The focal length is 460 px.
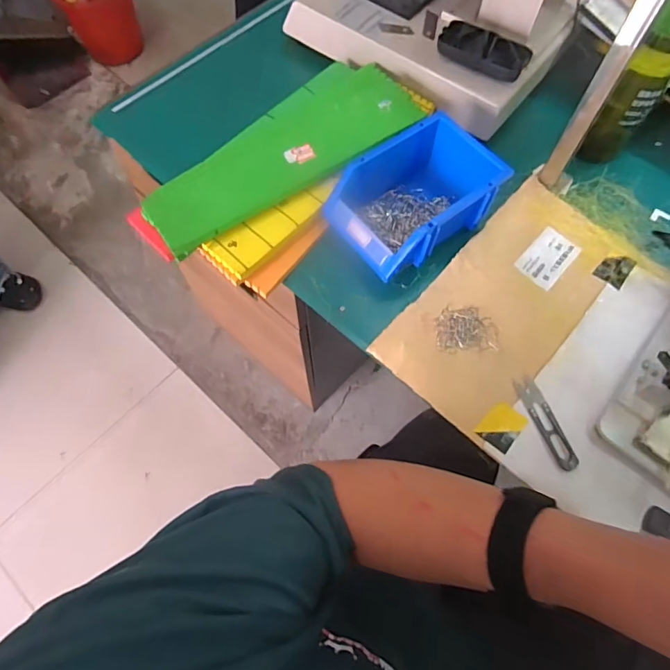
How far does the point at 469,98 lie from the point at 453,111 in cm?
2.6

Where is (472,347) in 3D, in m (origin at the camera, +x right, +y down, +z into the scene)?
(0.151, 0.014, 0.503)

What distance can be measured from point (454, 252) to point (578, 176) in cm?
21.2

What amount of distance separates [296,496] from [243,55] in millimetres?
666

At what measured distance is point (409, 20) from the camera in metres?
0.610

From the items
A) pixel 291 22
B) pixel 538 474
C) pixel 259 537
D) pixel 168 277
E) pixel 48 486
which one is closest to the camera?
pixel 259 537

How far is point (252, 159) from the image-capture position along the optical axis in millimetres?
537

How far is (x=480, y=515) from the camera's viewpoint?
0.932 feet

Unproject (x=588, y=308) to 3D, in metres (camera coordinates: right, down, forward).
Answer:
(0.287, -0.029, 0.519)

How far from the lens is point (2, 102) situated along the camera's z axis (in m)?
1.795

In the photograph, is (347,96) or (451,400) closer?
(451,400)

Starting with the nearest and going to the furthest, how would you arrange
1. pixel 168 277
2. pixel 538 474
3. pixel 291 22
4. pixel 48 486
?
pixel 538 474 → pixel 291 22 → pixel 48 486 → pixel 168 277

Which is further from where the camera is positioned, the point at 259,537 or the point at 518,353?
the point at 518,353

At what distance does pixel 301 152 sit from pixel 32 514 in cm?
117.5

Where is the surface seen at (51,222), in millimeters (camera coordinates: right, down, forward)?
(-972, -384, 1573)

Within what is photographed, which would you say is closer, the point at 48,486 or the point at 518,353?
the point at 518,353

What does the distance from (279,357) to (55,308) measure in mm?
716

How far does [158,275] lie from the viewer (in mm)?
1381

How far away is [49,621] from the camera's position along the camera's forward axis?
0.200m

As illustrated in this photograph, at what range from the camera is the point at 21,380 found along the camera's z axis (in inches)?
52.21

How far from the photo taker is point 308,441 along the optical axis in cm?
119.8

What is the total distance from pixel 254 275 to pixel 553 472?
371mm

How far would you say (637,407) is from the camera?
448 mm
